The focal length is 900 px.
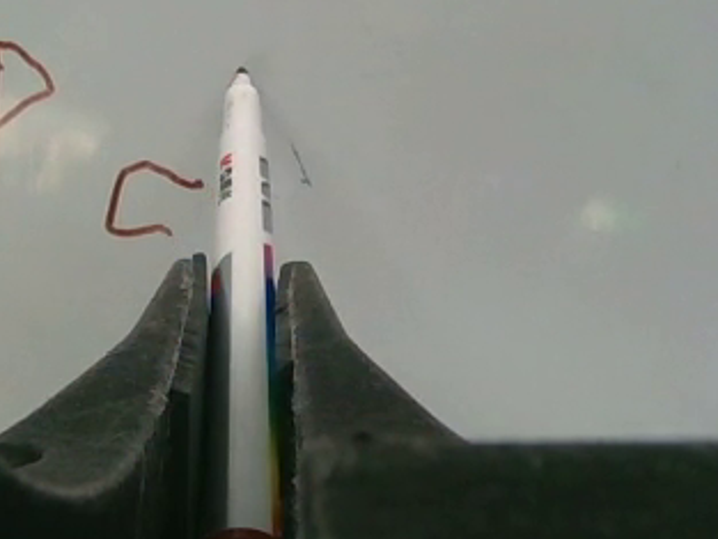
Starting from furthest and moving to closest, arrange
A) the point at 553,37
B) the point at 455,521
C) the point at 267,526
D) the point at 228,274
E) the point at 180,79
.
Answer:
the point at 180,79 > the point at 553,37 > the point at 228,274 > the point at 267,526 > the point at 455,521

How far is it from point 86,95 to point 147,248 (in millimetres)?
44

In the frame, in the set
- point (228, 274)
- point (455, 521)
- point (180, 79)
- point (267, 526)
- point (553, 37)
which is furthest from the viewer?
point (180, 79)

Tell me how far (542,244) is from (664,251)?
0.03 meters

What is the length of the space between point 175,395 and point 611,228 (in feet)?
0.47

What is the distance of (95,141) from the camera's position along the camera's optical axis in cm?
22.7

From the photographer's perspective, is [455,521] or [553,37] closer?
[455,521]

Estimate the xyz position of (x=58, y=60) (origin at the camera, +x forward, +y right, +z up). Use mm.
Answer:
(219, -76, 53)

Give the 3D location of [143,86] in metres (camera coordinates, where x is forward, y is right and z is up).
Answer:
(0.217, -0.054, 0.045)

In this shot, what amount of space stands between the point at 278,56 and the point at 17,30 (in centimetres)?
7.0

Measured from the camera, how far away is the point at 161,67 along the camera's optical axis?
0.21 metres

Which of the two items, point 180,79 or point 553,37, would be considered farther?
point 180,79

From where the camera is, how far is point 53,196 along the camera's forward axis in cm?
23.6

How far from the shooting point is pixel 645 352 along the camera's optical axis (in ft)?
0.73

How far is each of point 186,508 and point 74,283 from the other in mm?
169

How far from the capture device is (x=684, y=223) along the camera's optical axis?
8.10 inches

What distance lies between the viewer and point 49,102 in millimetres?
225

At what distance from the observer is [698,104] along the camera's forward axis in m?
0.19

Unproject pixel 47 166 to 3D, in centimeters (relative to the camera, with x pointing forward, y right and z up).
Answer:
(23.3, -8.3, 2.7)

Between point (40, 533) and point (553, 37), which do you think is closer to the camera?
point (40, 533)

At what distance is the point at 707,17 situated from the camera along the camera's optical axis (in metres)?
0.18

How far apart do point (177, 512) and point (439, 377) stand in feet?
0.52

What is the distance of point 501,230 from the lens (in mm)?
216
